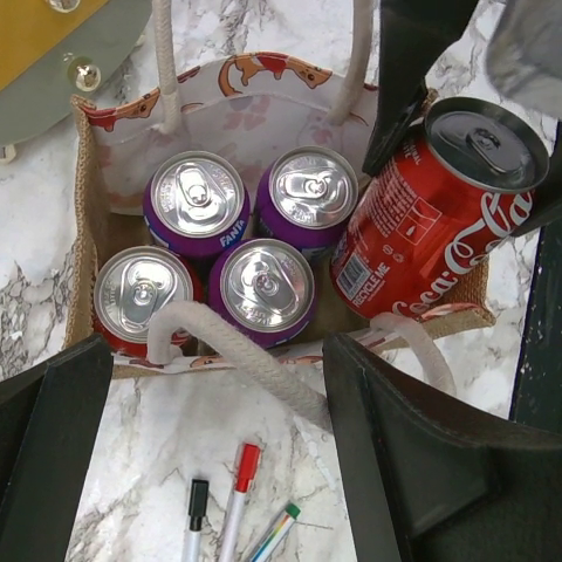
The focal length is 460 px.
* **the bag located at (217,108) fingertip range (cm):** 19
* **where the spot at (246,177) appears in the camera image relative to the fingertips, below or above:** above
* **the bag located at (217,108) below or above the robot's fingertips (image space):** above
